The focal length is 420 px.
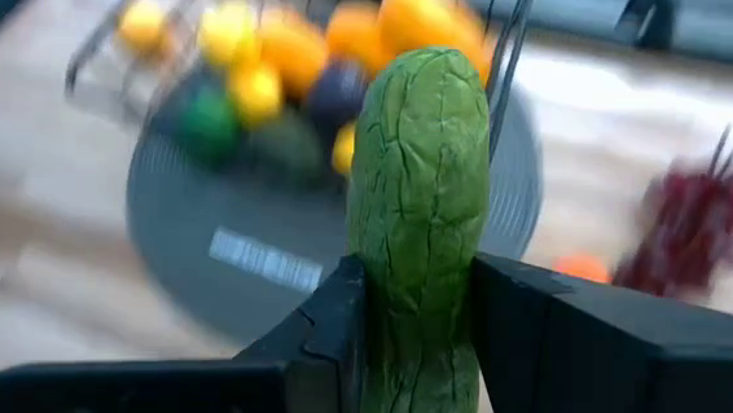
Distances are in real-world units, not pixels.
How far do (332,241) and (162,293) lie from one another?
141mm

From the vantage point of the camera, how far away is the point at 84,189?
0.385m

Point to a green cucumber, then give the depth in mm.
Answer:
[421, 212], 88 mm

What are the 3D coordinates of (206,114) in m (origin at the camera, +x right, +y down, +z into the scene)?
(-0.135, -0.077, 0.353)

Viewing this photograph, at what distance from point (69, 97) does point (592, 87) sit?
528mm

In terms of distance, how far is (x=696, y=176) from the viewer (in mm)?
314

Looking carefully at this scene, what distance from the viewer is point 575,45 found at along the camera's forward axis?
16.42 inches

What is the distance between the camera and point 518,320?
0.066 metres

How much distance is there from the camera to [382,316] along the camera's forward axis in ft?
0.301

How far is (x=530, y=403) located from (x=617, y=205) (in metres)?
0.331

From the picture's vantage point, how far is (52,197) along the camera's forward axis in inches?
15.13

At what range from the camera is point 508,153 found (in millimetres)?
368

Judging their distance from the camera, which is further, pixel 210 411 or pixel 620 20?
pixel 620 20

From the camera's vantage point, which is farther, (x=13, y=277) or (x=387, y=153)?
(x=13, y=277)

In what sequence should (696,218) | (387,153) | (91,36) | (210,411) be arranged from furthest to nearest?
(91,36), (696,218), (387,153), (210,411)

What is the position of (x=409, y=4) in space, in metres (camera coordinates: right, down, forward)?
(0.034, -0.157, 0.323)

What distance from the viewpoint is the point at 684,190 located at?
310mm

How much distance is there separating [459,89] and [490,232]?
266 millimetres
